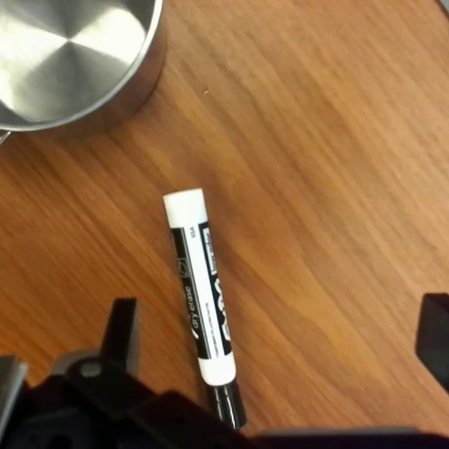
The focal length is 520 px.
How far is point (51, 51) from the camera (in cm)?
23.8
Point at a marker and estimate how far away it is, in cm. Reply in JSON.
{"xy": [186, 210], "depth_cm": 23.6}
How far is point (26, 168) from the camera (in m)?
0.25
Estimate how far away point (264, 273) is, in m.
0.26
